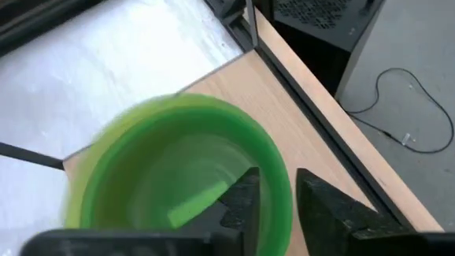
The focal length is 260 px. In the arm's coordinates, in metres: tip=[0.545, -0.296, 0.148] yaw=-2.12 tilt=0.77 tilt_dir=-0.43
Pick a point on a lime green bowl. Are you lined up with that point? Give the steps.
Lime green bowl: at (167, 157)
Where the gripper would land if lowered vertically: (279, 193)
Error right in the image ≈ -0.072 m
Error up in the image ≈ 0.025 m
Image right, in the arm's axes = (cos(yaw), sin(yaw)) = (cos(-2.12), sin(-2.12)) = (-0.522, -0.853)
Image up, in the arm's axes = (-sin(yaw), cos(yaw)) = (0.853, -0.522)
Move = error right * image right + error up * image up = -0.072 * (-0.522, -0.853) + 0.025 * (0.853, -0.522) = (0.059, 0.048) m
New position = tip + move = (0.545, -0.296) + (0.059, 0.048) = (0.604, -0.248) m
Length of the move = sqrt(0.059^2 + 0.048^2) = 0.076 m
Lined up (within 0.02 m)? 0.076 >= 0.02, so no
